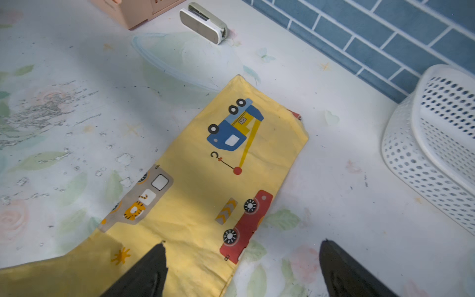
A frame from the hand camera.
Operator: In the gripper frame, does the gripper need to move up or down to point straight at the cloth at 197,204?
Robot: Move down.
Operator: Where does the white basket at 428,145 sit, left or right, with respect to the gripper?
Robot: My answer: right.
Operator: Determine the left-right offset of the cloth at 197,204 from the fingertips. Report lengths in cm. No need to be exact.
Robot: 7cm left, approximately.
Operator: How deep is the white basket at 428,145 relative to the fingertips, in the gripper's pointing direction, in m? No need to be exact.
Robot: Still 0.16m.
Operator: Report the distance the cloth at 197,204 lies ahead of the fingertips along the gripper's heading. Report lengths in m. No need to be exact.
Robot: Something like 0.13m.
